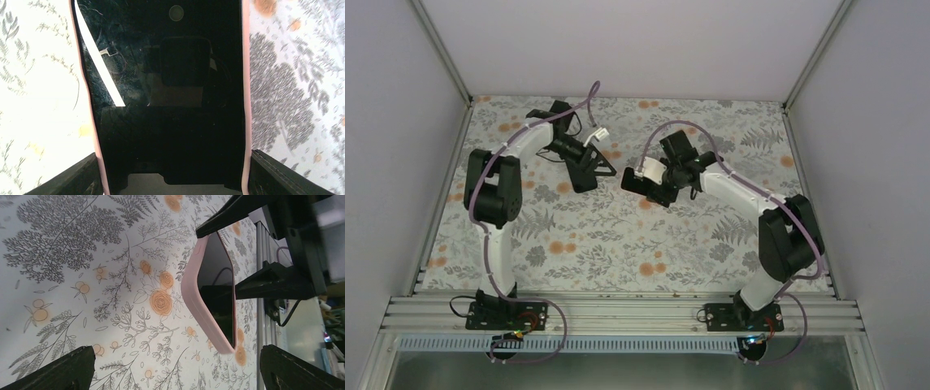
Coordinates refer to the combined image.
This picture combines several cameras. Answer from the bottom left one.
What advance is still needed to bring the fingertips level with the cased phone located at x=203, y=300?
24 mm
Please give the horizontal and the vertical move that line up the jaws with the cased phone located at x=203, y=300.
16 mm to the right, then 21 mm up
